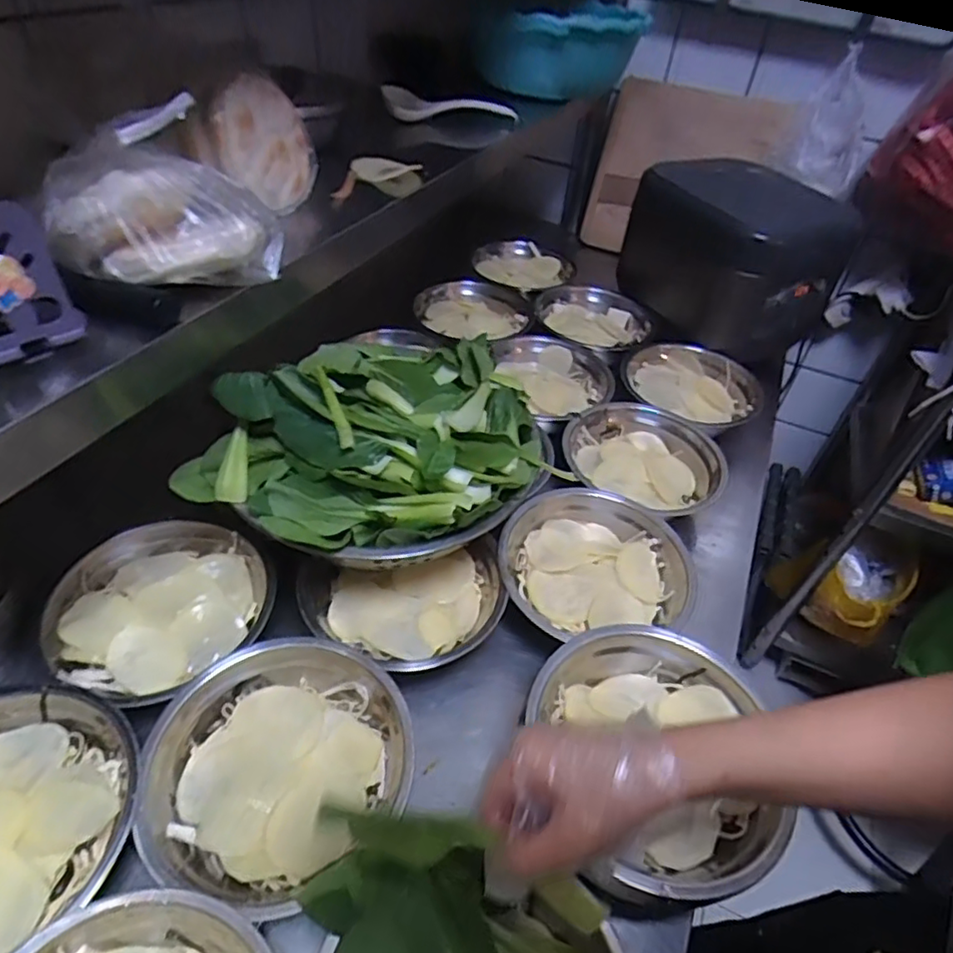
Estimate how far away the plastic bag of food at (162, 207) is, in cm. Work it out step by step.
Edge pixels: (42, 183), (280, 270)
Real span ≈ 18.4 cm
Span in the image = √((280 - 42)² + (270 - 183)²) = 253 px
Focal length ≈ 620 px
Distance = focal length · real span / span in the image = 620 · 18.4 / 253 = 45.1 cm
